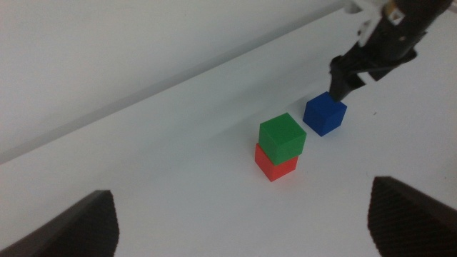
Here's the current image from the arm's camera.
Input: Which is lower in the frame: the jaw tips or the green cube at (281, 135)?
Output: the jaw tips
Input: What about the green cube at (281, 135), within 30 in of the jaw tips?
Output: yep
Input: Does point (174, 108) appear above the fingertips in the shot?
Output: yep
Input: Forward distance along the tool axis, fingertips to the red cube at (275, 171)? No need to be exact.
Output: 13 in
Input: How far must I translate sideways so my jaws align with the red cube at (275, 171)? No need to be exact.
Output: 3 in right
